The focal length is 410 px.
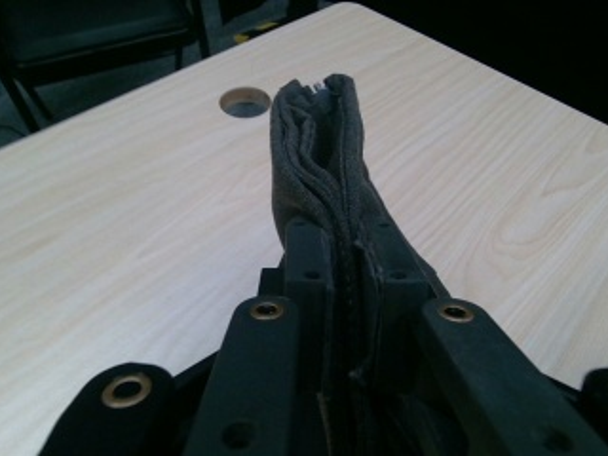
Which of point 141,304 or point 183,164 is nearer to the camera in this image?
point 141,304

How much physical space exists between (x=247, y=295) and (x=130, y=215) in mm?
112

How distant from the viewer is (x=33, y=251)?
11.15 inches

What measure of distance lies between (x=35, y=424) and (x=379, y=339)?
0.226m

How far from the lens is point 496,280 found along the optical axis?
28.8 cm

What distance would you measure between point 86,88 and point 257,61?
1231 mm

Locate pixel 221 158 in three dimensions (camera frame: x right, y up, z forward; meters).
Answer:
(-0.070, 0.059, 0.348)

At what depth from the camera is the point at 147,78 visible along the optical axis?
145.4 cm

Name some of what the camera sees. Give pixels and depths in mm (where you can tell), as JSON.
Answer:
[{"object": "desk", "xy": [73, 236], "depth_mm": 293}, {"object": "garment", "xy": [325, 162]}]

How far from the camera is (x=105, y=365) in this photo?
0.786 feet

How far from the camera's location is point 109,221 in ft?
0.991

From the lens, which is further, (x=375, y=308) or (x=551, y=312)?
(x=551, y=312)

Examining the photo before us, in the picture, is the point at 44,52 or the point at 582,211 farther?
the point at 44,52

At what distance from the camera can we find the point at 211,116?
0.381m

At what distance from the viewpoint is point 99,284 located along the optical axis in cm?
27.1

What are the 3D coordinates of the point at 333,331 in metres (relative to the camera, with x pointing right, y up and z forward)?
(0.006, -0.021, 0.084)

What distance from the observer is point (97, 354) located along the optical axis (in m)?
0.243

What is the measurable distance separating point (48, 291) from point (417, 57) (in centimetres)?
42.0
